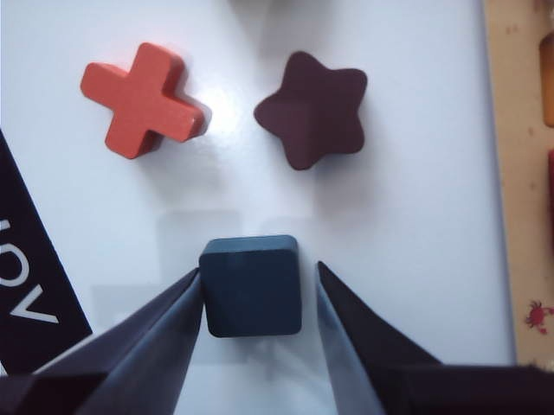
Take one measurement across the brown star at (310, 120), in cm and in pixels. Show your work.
True size ≈ 3.1 cm
Edges: (295, 169), (328, 68)
Apparent size = √((328 − 295)² + (169 − 68)²) = 106 px
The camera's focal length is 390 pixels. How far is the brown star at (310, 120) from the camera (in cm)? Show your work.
Distance = focal length × true size ÷ apparent size = 390 × 3.1 ÷ 106 = 11.4 cm
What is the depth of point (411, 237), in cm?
14.2
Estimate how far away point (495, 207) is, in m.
0.135
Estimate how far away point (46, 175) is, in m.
0.143
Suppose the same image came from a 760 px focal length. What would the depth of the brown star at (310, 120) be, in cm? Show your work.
Distance = focal length × true size ÷ apparent size = 760 × 3.1 ÷ 106 = 22.2 cm
